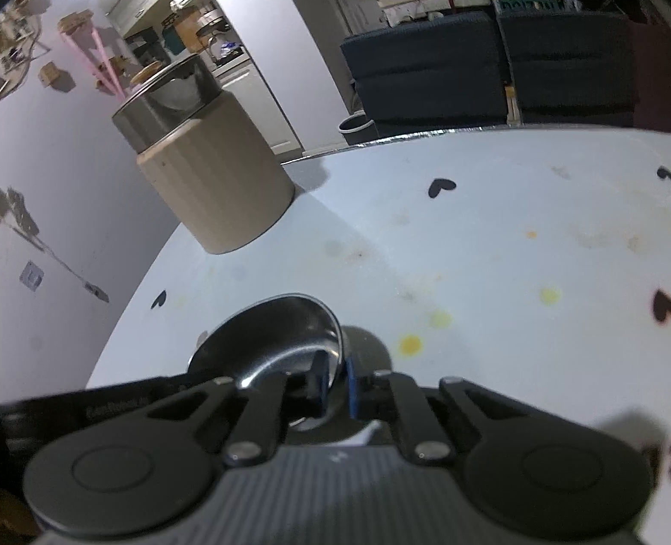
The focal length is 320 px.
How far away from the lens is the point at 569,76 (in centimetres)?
45.5

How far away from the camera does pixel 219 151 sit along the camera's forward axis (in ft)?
0.91

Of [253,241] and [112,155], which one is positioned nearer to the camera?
[253,241]

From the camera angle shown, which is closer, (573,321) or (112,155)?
(573,321)

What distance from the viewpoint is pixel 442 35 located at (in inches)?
19.08

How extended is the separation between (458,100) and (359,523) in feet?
2.44

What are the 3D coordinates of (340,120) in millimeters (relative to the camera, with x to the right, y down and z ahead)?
(27, -942, 1816)

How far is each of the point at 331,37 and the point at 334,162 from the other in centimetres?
171.4

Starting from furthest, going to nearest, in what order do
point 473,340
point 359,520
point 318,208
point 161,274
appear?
point 161,274 → point 318,208 → point 473,340 → point 359,520

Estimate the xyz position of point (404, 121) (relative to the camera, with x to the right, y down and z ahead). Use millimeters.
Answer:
(170, -375, 713)

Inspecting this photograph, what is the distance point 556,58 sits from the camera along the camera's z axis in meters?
0.44

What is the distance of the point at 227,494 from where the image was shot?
0.04 meters

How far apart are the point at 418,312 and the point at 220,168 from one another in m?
0.22

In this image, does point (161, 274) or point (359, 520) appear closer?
point (359, 520)

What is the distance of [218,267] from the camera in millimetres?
338

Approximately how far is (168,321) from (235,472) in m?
0.32

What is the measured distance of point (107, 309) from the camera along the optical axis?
0.68 meters

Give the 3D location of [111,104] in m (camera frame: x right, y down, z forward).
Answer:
(-0.613, -0.470, 0.620)

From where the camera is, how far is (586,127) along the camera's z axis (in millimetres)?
248

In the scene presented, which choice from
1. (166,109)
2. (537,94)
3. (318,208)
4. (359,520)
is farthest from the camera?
(537,94)

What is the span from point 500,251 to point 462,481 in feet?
0.65

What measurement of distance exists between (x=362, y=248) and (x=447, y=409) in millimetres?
200

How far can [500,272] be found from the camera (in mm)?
195
